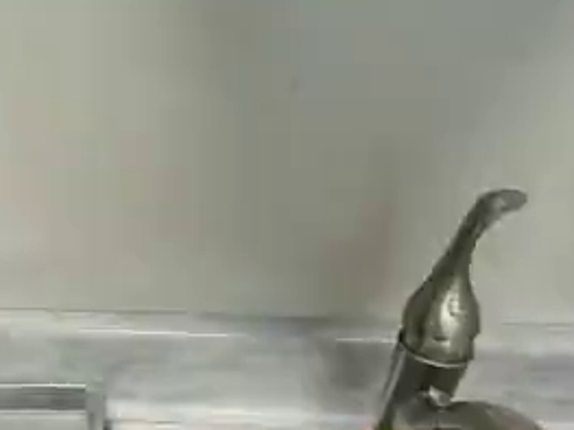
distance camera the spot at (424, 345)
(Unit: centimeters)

Approximately 36.9 cm.

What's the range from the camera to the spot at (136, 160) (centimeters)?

Approximately 41.1 cm.

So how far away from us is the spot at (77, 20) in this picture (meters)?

Approximately 0.362 m.

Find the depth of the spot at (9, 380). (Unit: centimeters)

Approximately 45.7 cm.

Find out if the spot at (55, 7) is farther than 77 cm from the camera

No.

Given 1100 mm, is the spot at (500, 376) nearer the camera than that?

Yes.

